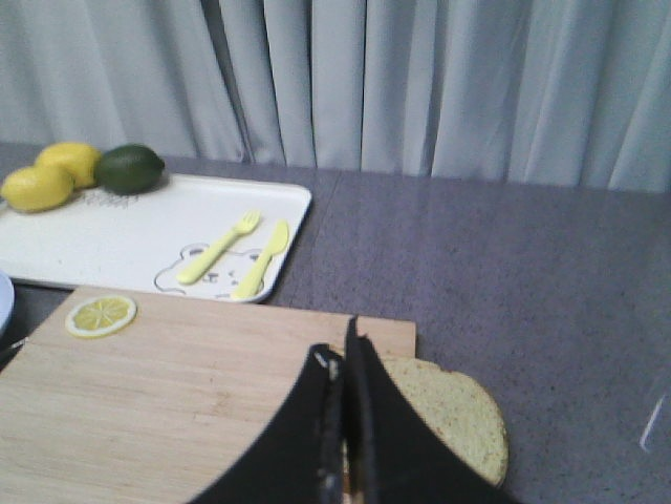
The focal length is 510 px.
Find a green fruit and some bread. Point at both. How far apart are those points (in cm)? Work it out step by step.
Green fruit: pixel (129, 168), depth: about 67.4 cm
Bread: pixel (451, 401), depth: about 37.7 cm
Difference across the image: about 40.8 cm
Depth difference = 67.4 - 37.7 = 29.7 cm
Straight-line distance = sqrt(difference across the image^2 + depth difference^2) = sqrt(40.8^2 + 29.7^2) = 50.5 cm
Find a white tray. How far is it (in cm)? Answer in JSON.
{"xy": [106, 240], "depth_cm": 60.3}
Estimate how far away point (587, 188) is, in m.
0.76
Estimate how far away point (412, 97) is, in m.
0.73
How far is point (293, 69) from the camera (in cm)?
73.4
